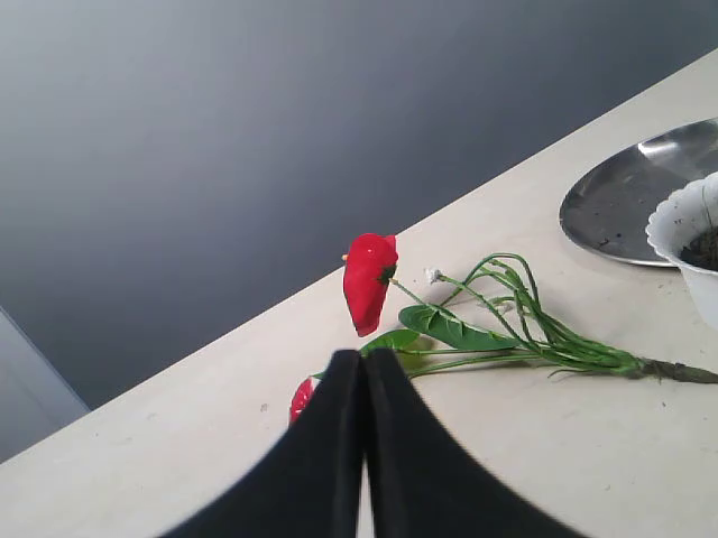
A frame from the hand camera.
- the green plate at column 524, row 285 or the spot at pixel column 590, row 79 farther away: Not in view
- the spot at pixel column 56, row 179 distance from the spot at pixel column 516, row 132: 81.1cm
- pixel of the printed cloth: Printed cloth not found
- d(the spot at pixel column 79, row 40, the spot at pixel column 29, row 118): 14.2cm
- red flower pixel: column 370, row 281
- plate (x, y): column 628, row 196
